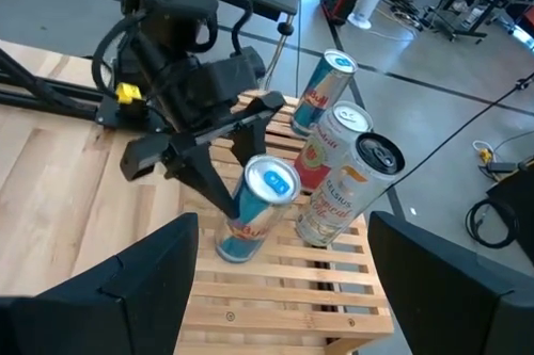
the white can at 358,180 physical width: 2.0 inches.
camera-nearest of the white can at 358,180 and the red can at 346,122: The white can.
